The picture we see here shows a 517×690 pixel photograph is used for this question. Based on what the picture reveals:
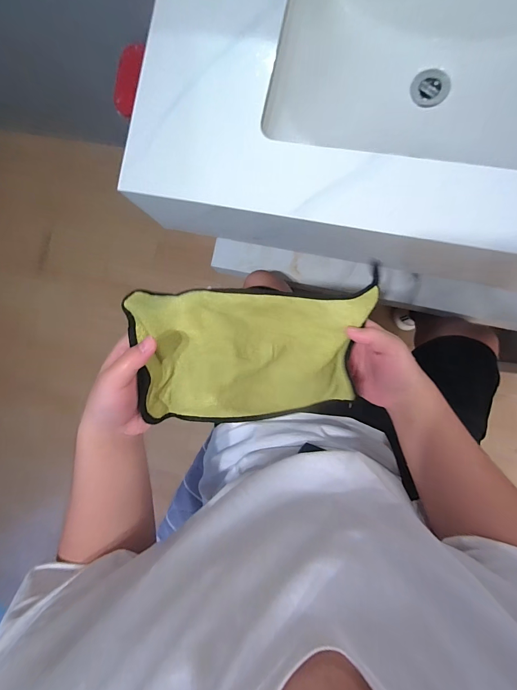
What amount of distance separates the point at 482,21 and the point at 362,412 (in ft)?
2.016

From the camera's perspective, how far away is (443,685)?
18.7cm

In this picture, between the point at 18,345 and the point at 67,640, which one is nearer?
the point at 67,640

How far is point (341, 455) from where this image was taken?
1.384 ft

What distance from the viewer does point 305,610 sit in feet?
0.749

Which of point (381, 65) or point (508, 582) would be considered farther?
point (381, 65)

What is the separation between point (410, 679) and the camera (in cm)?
19.1

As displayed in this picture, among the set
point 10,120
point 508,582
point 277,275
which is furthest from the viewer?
point 10,120

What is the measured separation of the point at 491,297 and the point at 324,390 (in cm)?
57.5

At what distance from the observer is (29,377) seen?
1.692 meters

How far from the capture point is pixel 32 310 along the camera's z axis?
5.436ft

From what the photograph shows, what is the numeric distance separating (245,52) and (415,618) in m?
0.612

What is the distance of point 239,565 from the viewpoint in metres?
0.274

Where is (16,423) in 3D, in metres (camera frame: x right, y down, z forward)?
(-1.286, 0.415, 1.683)

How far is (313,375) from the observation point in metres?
0.393

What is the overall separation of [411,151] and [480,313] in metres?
0.433

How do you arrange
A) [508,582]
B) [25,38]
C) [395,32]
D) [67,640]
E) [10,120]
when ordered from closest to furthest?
1. [67,640]
2. [508,582]
3. [395,32]
4. [25,38]
5. [10,120]

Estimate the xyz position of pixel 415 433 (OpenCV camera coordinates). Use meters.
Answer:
(0.188, 0.106, 0.379)

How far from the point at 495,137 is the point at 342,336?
0.407 metres

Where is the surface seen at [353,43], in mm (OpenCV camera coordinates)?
(149, -472, 496)

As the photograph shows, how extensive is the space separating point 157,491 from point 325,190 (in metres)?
1.231

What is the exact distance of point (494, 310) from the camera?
2.419ft

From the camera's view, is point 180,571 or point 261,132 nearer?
point 180,571
